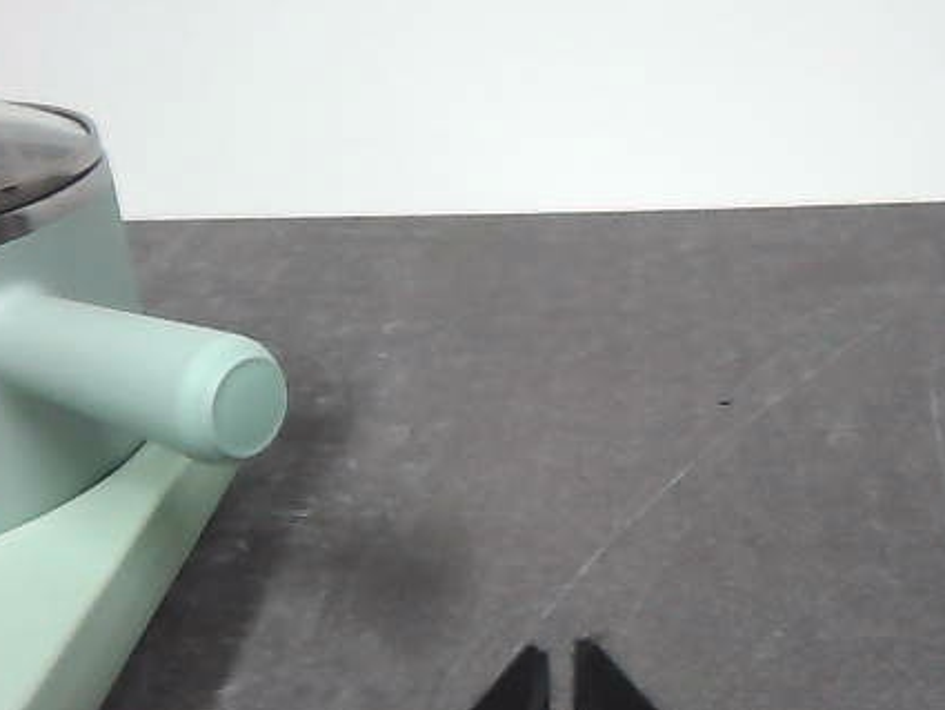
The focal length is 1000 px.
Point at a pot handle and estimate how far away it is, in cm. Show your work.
Pixel: (136, 375)
Opposite edges: (115, 425), (143, 315)
Size in pixels = sqrt((143 - 115)^2 + (425 - 315)^2) = 114 px
Actual size ≈ 2.8 cm
Distance = focal length * actual size / size in pixels = 1000 * 2.8 / 114 = 24.6 cm
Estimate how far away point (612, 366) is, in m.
0.505
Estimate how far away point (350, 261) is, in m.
0.646
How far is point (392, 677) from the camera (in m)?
0.316
